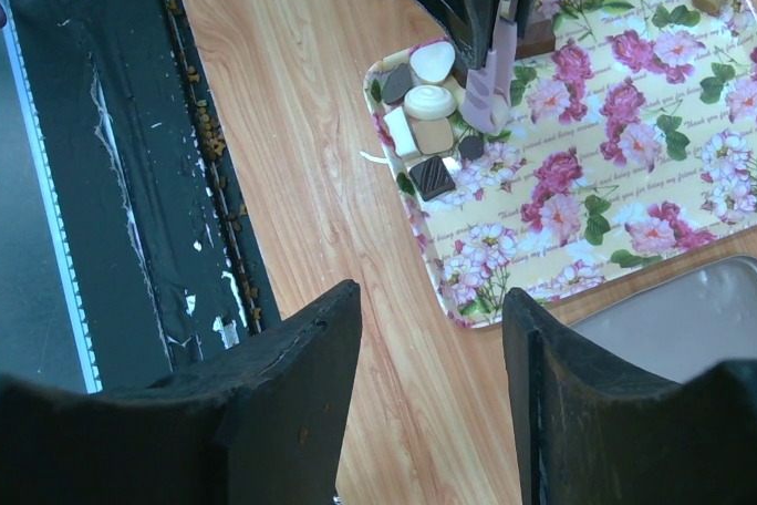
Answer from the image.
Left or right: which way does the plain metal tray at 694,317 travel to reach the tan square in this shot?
left
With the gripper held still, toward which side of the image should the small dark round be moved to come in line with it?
left
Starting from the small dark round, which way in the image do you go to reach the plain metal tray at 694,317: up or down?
down
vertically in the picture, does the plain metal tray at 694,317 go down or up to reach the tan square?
up
